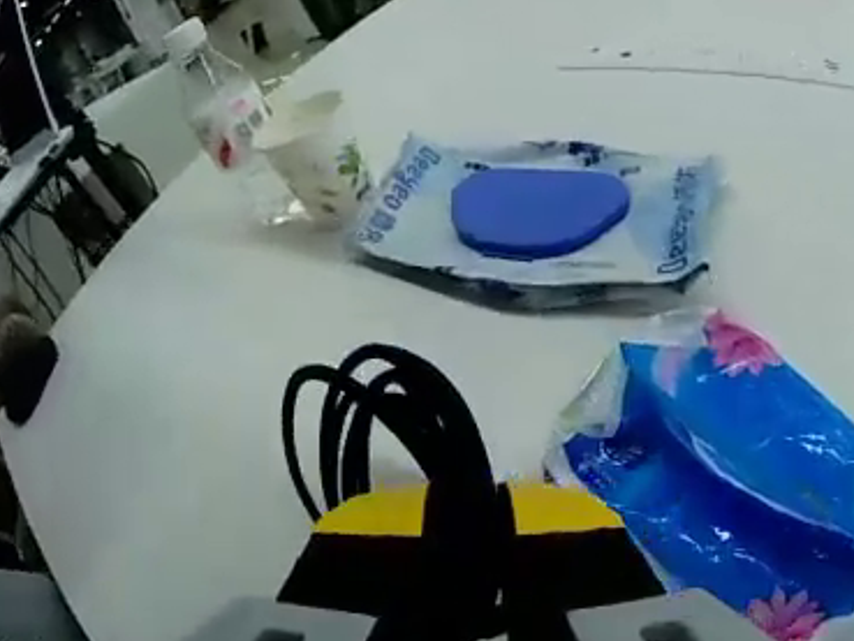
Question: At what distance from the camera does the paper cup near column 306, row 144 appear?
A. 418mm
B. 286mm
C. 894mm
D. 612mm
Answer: B. 286mm

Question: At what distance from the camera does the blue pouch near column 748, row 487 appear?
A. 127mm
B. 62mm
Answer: A. 127mm

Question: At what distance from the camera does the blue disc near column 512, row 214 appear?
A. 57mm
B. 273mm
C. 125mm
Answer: B. 273mm

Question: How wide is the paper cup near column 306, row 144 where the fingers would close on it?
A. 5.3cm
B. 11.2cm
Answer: A. 5.3cm

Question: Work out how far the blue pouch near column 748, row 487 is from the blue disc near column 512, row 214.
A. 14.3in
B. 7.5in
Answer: B. 7.5in

